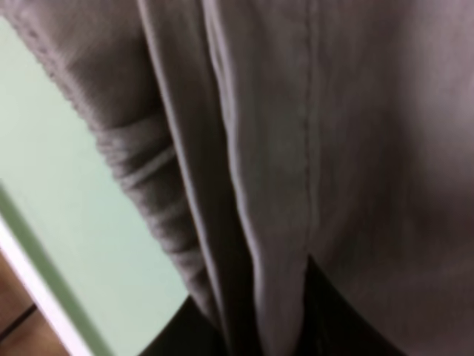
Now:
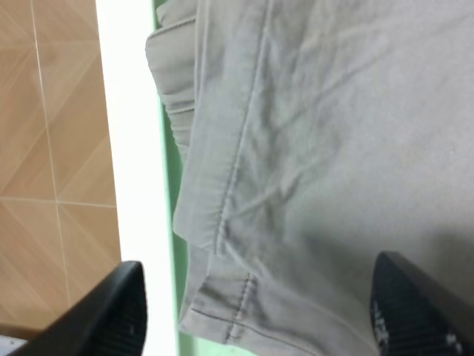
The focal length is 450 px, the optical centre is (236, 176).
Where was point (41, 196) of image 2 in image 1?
hidden
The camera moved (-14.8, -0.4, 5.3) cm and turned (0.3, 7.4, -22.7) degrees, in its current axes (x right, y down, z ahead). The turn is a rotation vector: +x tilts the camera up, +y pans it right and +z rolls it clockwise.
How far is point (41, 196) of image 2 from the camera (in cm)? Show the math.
Same point in image 1: hidden, so can't triangulate
Estimated depth ≈ 102.2 cm
